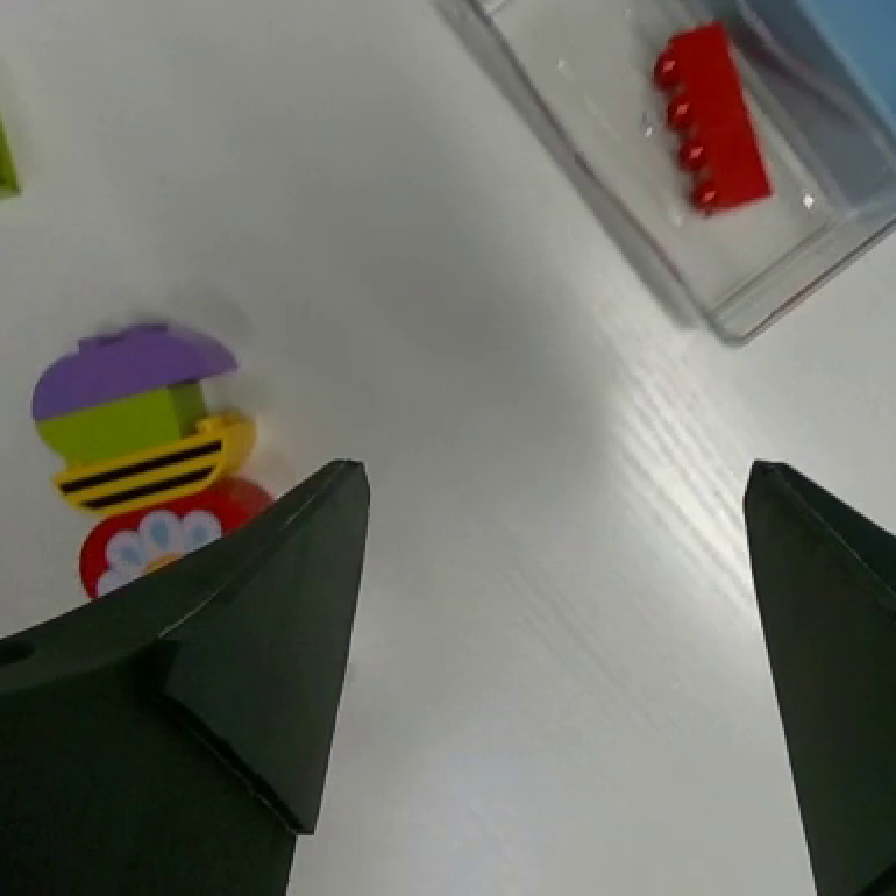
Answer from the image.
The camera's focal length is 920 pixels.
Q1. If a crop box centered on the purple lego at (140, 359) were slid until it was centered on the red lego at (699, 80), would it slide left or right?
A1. right

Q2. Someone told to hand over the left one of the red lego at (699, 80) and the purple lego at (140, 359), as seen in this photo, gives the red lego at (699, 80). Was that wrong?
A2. yes

